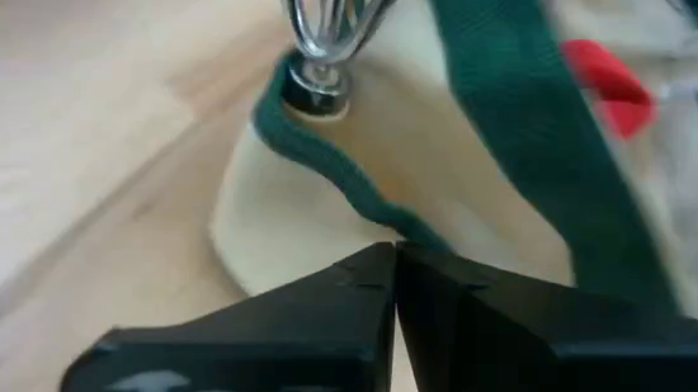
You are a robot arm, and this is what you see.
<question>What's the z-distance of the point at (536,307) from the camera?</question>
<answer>The camera is 2.2 inches from the point at (536,307).</answer>
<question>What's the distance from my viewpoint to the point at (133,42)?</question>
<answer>7.1 inches or so.</answer>
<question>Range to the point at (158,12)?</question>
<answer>Roughly 7.6 inches.</answer>
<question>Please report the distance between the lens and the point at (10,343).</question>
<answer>Somewhere near 5.0 inches.</answer>
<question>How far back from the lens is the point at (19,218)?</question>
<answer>Its depth is about 5.5 inches.</answer>
